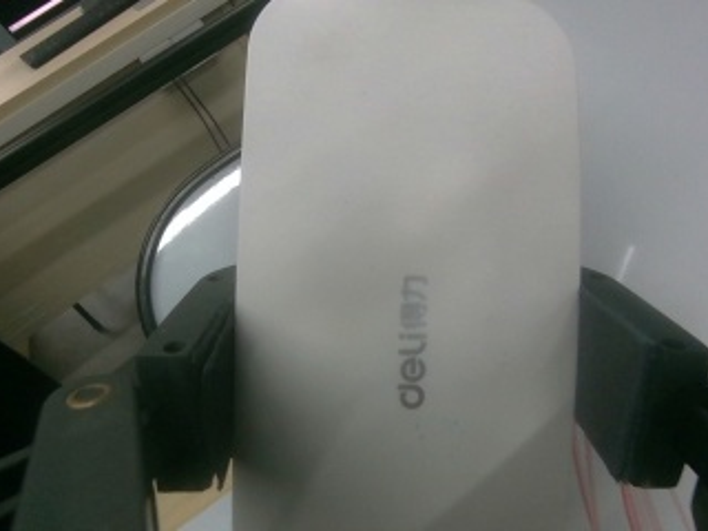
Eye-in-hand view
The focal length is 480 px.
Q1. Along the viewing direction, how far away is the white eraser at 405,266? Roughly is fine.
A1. 0.08 m

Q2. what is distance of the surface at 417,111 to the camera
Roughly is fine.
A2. 0.09 m

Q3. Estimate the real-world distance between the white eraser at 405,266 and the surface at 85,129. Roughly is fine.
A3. 0.91 m

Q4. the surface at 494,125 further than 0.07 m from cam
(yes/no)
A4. Yes

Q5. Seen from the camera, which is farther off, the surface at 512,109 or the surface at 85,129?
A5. The surface at 85,129

